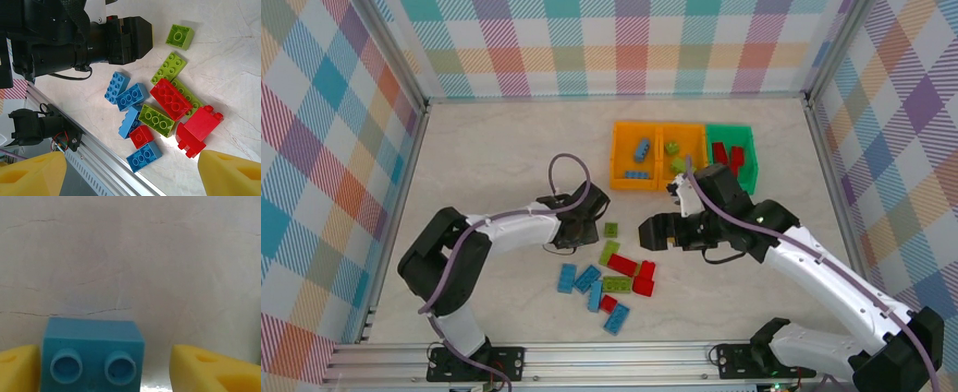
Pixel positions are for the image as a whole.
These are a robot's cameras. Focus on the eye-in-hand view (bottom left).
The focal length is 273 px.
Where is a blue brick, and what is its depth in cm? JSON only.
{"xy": [92, 366], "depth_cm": 8.3}
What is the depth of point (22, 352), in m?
0.082
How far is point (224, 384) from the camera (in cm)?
7.0
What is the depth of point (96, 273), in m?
0.100
